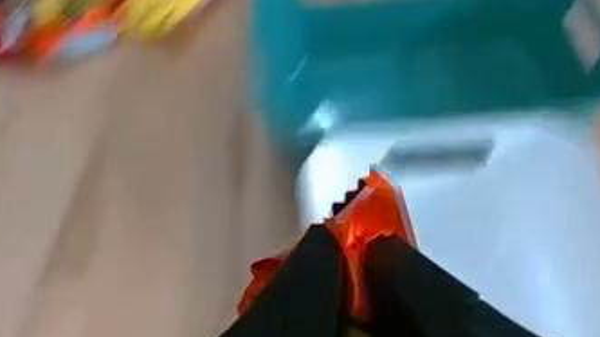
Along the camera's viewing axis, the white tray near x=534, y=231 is 13.1 inches out.
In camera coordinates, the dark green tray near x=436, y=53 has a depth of 16.9 inches.
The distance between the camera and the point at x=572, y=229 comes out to 11.7 inches.
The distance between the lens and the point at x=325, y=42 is 16.7 inches.
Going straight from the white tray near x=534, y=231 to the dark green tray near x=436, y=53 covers 6.2 inches.
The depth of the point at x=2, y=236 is 14.8 inches.
